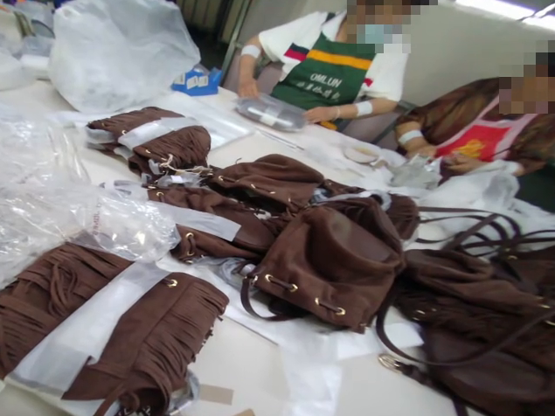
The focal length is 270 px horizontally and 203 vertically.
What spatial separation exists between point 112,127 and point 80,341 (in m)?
0.613

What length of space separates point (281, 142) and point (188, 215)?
2.400 feet

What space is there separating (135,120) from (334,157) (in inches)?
27.48

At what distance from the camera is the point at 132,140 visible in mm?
587

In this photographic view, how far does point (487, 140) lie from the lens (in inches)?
61.41

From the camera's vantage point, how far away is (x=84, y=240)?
0.909 feet

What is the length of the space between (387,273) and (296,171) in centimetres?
33.3

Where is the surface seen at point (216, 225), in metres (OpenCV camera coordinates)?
(-0.101, 0.038, 0.459)

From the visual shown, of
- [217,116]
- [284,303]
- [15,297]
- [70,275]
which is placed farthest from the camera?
[217,116]

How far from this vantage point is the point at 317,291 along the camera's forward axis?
16.83 inches

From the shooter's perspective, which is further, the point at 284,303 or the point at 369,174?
the point at 369,174

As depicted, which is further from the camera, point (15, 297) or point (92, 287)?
point (92, 287)

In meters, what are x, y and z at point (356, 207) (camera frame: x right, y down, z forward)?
(0.146, 0.007, 0.640)

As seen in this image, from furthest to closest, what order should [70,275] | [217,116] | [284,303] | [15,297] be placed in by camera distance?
[217,116] > [284,303] > [70,275] > [15,297]

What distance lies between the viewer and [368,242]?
547 millimetres

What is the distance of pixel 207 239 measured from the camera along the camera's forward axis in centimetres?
43.3

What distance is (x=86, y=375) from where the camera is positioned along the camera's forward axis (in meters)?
0.166

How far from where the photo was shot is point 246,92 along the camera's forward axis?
4.310ft

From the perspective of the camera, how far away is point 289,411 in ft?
1.064

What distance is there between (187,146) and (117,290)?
0.503m

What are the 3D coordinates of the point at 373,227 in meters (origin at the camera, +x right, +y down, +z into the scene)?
(0.170, 0.056, 0.606)

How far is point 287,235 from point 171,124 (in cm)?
46.0

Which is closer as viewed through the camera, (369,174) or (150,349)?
(150,349)
